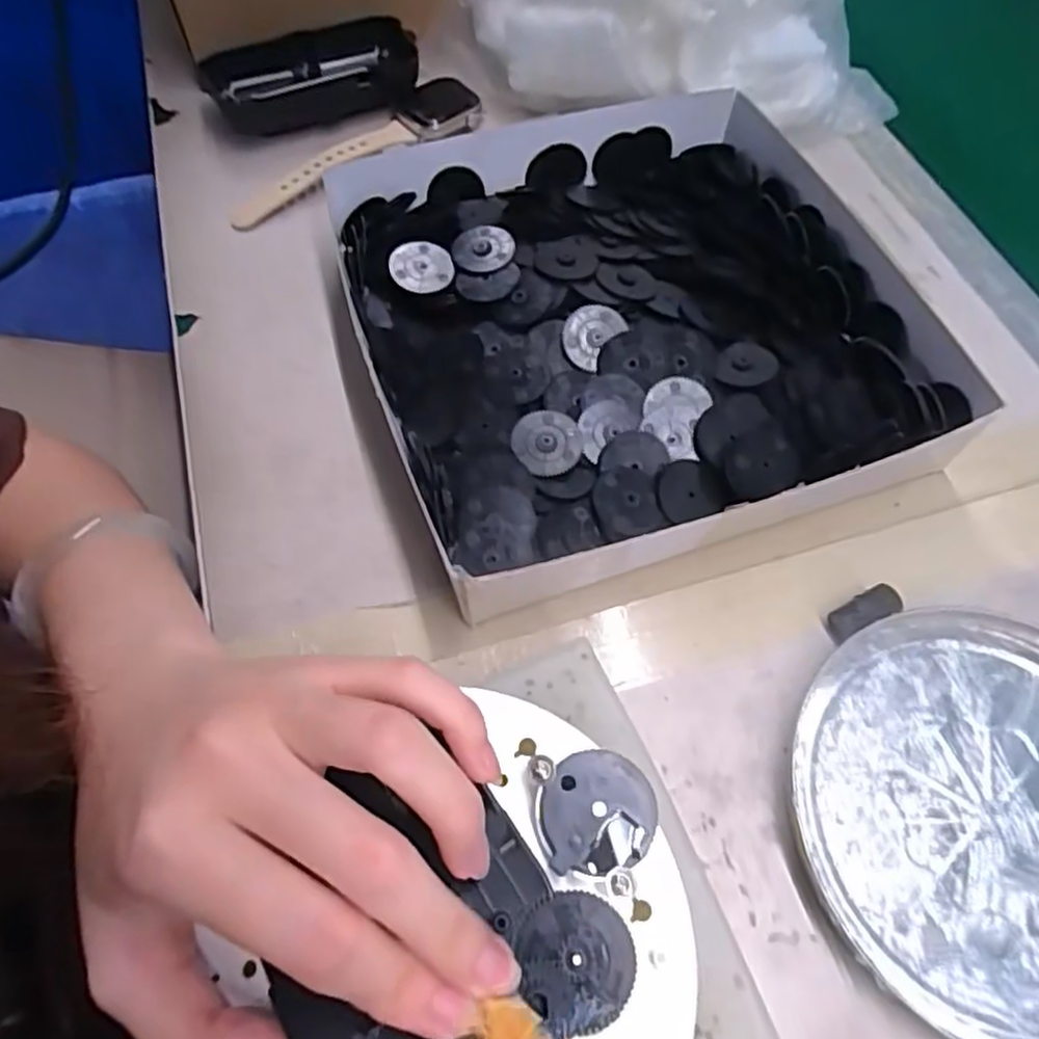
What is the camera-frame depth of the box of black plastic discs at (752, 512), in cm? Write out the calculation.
Edges: (448, 574), (1011, 387)
Actual size across the view ~ 25.3 cm
Apparent size = sqrt((1011 - 448)**2 + (574 - 387)**2) = 593 px
Focal length ~ 710 px
Distance = focal length * actual size / apparent size = 710 * 25.3 / 593 = 30.3 cm
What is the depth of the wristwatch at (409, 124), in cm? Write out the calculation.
Edges: (231, 219), (482, 104)
Actual size across the view ~ 14.1 cm
Apparent size = sqrt((482 - 231)**2 + (219 - 104)**2) = 276 px
Distance = focal length * actual size / apparent size = 710 * 14.1 / 276 = 36.3 cm
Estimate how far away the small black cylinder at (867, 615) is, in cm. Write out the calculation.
Edges: (827, 631), (898, 593)
Actual size across the view ~ 2.8 cm
Apparent size = sqrt((898 - 827)**2 + (631 - 593)**2) = 81 px
Distance = focal length * actual size / apparent size = 710 * 2.8 / 81 = 24.5 cm
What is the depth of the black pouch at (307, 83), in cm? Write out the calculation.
Edges: (201, 87), (416, 43)
Actual size across the view ~ 11.9 cm
Apparent size = sqrt((416 - 201)**2 + (87 - 43)**2) = 219 px
Distance = focal length * actual size / apparent size = 710 * 11.9 / 219 = 38.6 cm
